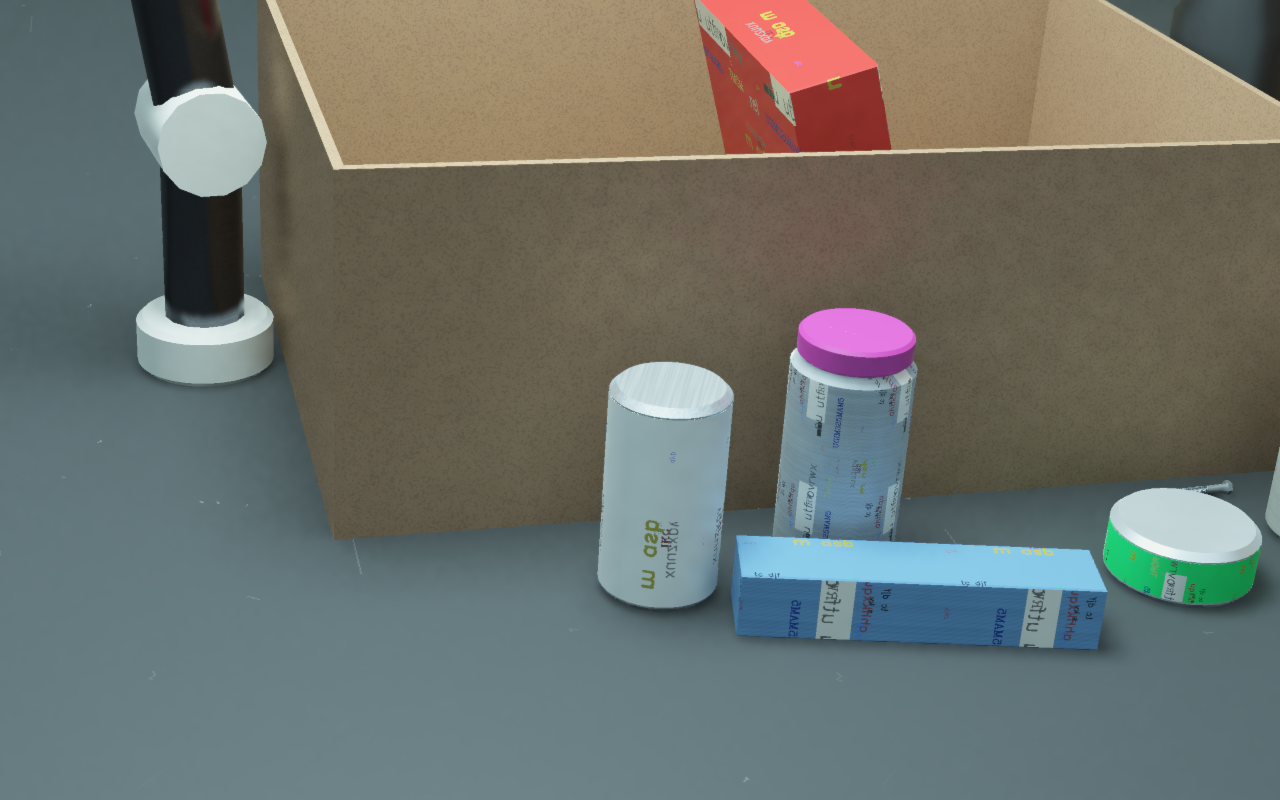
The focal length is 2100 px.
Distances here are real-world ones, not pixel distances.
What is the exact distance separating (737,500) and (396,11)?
460 mm

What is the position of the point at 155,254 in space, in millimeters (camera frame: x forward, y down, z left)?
(1553, -108, 358)

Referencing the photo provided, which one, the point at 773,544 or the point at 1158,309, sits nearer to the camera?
the point at 773,544

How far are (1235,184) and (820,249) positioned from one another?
25.8cm

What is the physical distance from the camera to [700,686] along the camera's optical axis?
42.19 inches

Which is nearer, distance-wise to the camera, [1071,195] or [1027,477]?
[1071,195]

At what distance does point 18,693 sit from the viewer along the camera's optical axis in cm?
102.8

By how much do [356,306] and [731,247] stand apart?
0.210 metres

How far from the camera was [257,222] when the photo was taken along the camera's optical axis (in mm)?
1625

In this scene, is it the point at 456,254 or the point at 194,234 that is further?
the point at 194,234

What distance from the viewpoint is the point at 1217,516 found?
1.201 m

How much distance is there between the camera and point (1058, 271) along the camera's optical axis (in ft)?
4.046

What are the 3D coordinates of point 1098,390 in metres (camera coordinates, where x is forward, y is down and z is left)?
(1.277, -0.006, -0.279)

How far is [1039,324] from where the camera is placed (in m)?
1.246

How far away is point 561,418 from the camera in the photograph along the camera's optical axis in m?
1.189

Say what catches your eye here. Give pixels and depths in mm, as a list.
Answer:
- box (916, 593): 1109 mm

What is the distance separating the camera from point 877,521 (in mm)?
1157

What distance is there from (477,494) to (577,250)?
15.5 cm
